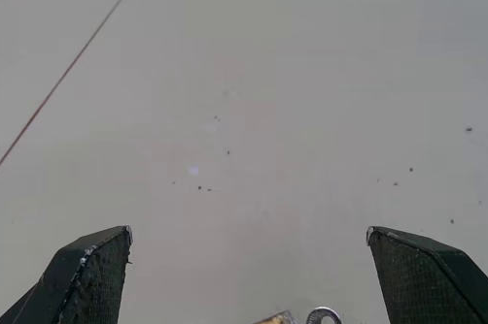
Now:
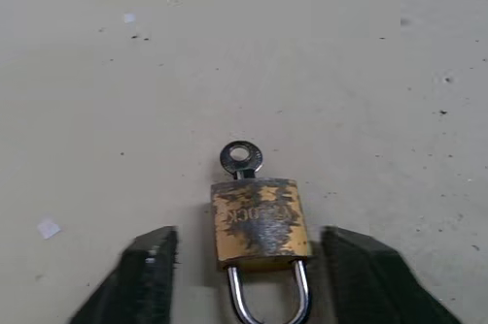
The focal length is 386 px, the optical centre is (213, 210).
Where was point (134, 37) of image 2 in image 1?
[209, 189]
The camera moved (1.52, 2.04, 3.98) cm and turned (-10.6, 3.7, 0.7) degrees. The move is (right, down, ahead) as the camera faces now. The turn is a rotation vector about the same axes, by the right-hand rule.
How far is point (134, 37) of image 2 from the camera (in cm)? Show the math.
Same point in image 1: (209, 189)
Lens distortion: small
With the camera's turn undone = (209, 189) rotated by (10.6, -3.7, -0.7) degrees = (183, 116)
Shift in y = 116 - 37 = 79 px
Pixels from centre = 116 - 210 = -94 px
Depth = (focal length × move down - pixels from centre × move ahead) / shift = (386 × 2.04 - (-94) × 3.98) / 79 = (787.44 - (-374.12)) / 79 = 1161.56 / 79 = 14.7 cm
